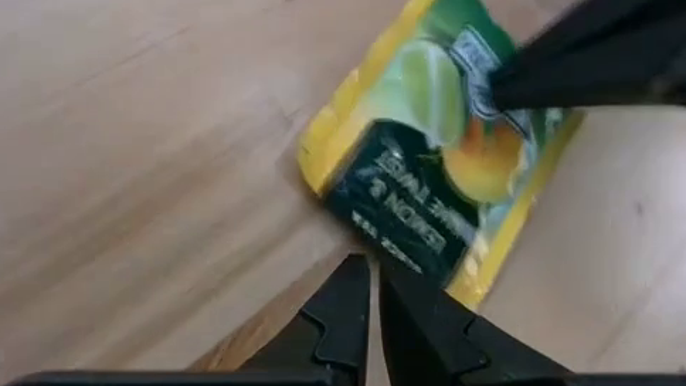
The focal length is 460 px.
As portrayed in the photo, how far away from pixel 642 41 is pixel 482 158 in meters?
0.05

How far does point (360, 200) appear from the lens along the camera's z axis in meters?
0.11

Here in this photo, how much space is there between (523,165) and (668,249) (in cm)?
8.5

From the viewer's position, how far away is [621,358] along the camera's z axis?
0.16 m

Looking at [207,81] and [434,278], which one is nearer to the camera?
[207,81]

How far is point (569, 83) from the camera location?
11.7 cm

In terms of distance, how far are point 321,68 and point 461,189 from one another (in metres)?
0.05

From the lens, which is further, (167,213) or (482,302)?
(482,302)

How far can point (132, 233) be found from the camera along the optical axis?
0.302ft

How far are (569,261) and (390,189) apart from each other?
74mm

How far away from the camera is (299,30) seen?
10.9cm

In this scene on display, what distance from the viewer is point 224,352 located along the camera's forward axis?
0.327 ft

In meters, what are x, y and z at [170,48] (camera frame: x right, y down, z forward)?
(-0.036, -0.030, 0.096)

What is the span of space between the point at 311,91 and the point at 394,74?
0.076 feet

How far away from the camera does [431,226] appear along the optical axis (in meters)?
0.12

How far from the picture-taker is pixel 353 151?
11.2cm

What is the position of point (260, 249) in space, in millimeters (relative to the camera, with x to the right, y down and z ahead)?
(-19, 13, 104)

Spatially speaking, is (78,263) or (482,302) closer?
(78,263)

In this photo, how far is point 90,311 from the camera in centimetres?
8.8

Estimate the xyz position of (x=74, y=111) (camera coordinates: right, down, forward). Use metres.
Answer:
(-0.052, -0.016, 0.088)

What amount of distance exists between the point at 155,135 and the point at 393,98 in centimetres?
5.8

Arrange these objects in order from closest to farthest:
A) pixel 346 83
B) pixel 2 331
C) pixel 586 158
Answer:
pixel 2 331 < pixel 346 83 < pixel 586 158

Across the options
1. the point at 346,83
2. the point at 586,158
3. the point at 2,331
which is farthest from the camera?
the point at 586,158
